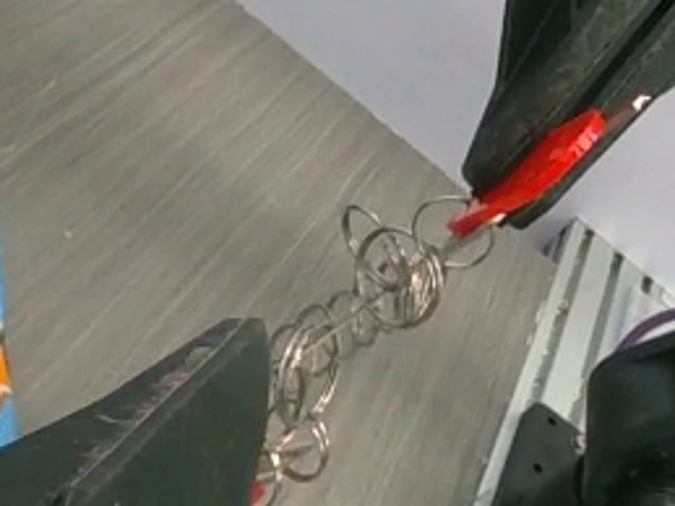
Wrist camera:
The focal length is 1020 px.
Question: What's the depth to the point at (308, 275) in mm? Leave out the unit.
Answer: 580

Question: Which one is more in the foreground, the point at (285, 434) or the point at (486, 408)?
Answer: point at (285, 434)

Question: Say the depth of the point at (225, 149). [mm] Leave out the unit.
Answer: 608

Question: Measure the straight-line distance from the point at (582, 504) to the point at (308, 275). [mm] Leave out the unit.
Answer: 201

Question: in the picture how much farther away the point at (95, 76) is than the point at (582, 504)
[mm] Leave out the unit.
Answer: 120

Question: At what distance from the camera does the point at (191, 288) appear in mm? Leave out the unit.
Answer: 530

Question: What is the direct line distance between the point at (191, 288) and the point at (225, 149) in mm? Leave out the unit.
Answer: 110

